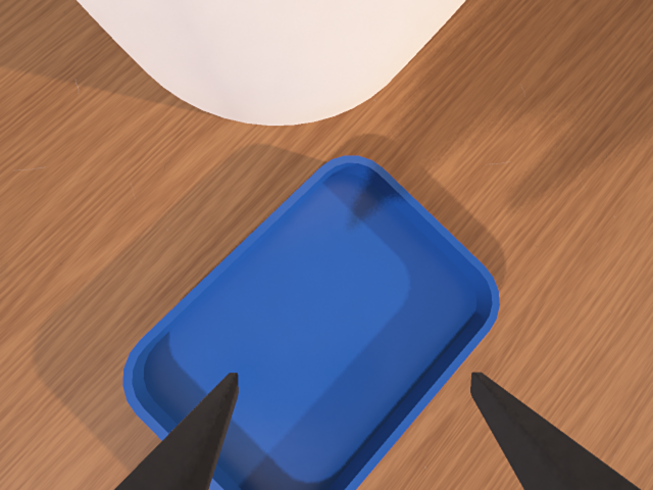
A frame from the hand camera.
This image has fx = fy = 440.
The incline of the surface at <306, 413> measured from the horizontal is 0°.
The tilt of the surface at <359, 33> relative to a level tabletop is 82°.
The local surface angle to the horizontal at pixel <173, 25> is 82°.
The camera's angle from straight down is 11°.
